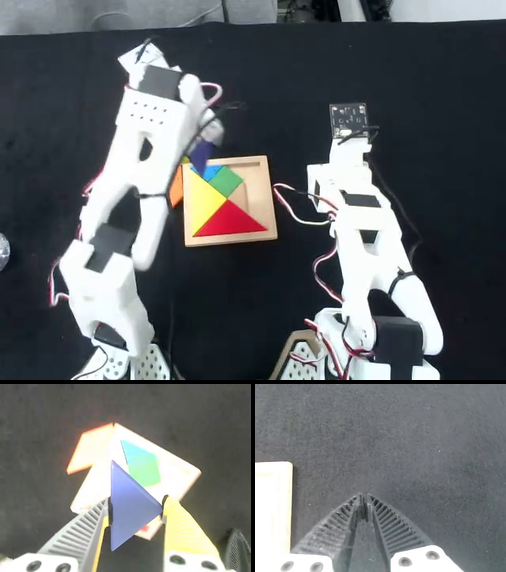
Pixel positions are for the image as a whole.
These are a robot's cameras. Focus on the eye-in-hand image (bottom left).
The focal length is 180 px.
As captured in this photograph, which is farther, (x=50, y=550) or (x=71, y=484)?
(x=71, y=484)

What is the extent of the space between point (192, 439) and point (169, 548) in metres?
0.168

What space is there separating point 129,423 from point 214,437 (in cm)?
10.7

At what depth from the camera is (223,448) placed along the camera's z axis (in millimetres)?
225

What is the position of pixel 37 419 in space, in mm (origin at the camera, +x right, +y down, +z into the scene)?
(-87, -59, 186)

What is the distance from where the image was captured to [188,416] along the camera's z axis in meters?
0.206

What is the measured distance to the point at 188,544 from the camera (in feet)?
0.274

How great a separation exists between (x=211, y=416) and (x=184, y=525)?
6.44 inches

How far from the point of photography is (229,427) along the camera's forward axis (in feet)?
0.708

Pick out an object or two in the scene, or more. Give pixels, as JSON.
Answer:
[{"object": "flat purple-blue triangle", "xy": [129, 497]}]

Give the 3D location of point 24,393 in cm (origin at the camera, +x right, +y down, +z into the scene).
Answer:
(-9.6, -8.2, 17.7)

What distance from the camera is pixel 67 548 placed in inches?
3.20

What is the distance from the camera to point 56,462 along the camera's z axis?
0.672 feet

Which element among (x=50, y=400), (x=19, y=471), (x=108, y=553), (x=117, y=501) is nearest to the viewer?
(x=117, y=501)

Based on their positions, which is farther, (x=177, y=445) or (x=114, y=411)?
(x=177, y=445)

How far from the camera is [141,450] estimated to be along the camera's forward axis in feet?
0.688

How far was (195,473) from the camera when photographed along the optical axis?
233 mm

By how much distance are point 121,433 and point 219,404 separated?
11.7 centimetres
